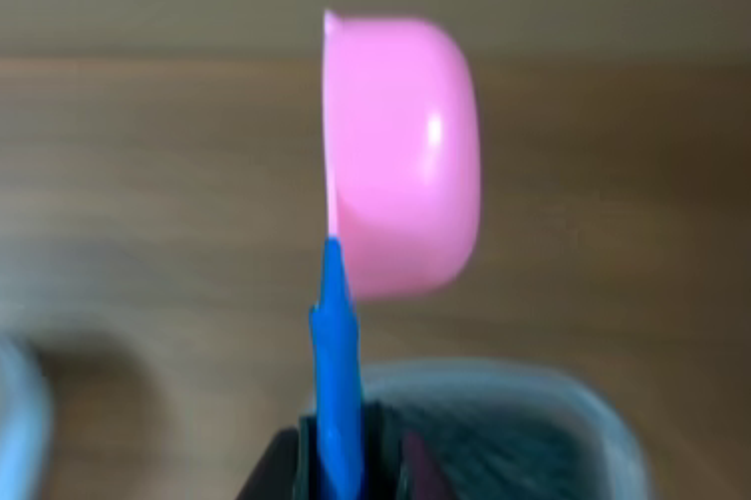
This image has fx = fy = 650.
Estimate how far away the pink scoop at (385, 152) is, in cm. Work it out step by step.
Actual size ≈ 3.2 cm
Opposite edges: (325, 156), (476, 148)
Apparent size = √((476 − 325)² + (156 − 148)²) = 151 px
Distance from the camera = focal length × actual size / apparent size = 650 × 3.2 / 151 = 13.8 cm
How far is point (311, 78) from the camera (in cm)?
53.1
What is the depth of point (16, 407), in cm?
38.0
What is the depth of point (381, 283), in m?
0.14
